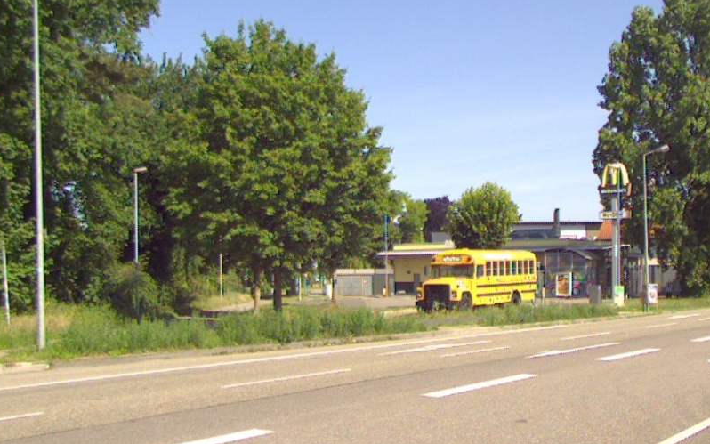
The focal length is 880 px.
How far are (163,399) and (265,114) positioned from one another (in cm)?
1733

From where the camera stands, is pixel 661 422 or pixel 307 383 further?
pixel 307 383

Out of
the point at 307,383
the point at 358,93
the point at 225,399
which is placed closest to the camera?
the point at 225,399

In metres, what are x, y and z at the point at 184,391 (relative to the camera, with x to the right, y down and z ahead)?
(-2.17, 2.06, 10.99)

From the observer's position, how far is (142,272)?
3981 centimetres

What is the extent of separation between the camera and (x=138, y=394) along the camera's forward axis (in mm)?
10962

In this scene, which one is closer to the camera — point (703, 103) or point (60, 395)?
point (60, 395)

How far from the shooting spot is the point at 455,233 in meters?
46.5

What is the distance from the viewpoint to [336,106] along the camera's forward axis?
27497mm

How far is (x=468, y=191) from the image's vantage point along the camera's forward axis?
46377 millimetres

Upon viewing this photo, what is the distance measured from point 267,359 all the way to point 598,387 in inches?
271

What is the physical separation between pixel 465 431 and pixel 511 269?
35.3 m

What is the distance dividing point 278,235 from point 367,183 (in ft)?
11.0

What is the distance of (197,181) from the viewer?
2876 centimetres

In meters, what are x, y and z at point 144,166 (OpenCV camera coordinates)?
(-10.19, -2.53, 42.69)

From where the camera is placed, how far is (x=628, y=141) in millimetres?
68997

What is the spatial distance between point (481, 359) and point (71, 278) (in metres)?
26.2

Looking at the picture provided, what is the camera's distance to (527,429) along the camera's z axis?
8.03m

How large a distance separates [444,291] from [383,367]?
82.7 ft

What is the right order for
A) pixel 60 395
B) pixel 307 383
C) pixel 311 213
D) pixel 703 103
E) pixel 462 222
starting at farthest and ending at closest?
pixel 703 103 → pixel 462 222 → pixel 311 213 → pixel 307 383 → pixel 60 395

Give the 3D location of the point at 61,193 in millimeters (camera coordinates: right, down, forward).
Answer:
(-12902, -1174, 38595)

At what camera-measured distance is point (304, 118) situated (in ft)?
89.9

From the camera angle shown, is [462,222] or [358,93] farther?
[462,222]
